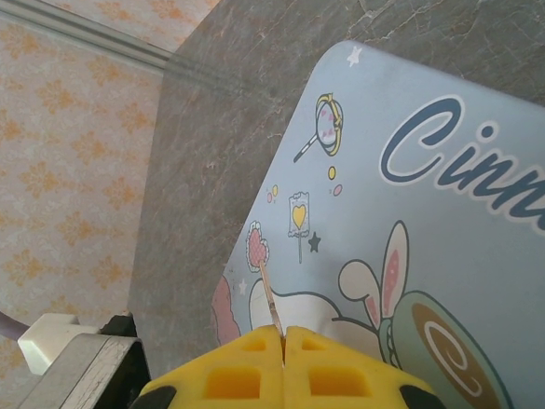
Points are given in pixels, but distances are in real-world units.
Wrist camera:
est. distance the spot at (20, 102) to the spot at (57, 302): 13.0 inches
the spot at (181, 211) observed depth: 18.0 inches
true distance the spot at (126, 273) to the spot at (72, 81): 13.7 inches
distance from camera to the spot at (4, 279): 22.8 inches
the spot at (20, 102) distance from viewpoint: 23.4 inches
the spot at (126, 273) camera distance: 26.5 inches
